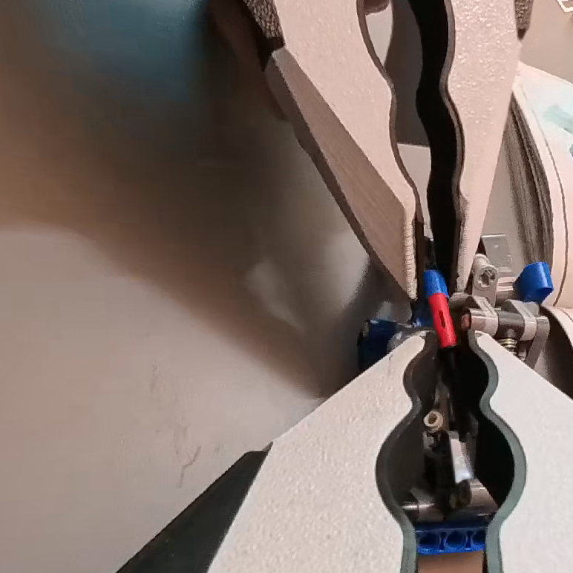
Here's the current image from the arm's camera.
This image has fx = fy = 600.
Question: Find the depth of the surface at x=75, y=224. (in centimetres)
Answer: About 19.6 cm.

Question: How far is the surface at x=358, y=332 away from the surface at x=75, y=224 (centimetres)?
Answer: About 8.6 cm.

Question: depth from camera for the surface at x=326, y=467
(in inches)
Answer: About 3.5 in.

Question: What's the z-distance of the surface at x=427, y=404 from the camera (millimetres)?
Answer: About 124 mm.

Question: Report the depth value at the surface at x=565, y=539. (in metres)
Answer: About 0.067 m.

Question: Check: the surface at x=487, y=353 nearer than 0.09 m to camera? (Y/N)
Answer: N.

